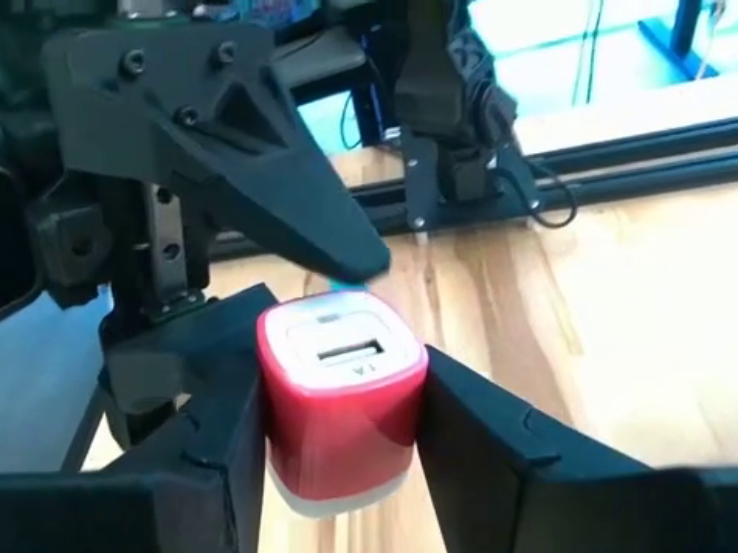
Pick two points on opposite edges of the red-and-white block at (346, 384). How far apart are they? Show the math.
Actual size ≈ 4.4 cm
Edge pixels: (334, 291), (362, 506)
Apparent size = √((362 - 334)² + (506 - 291)²) = 217 px
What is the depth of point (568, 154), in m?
0.525
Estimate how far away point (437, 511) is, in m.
0.087
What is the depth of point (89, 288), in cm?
15.4
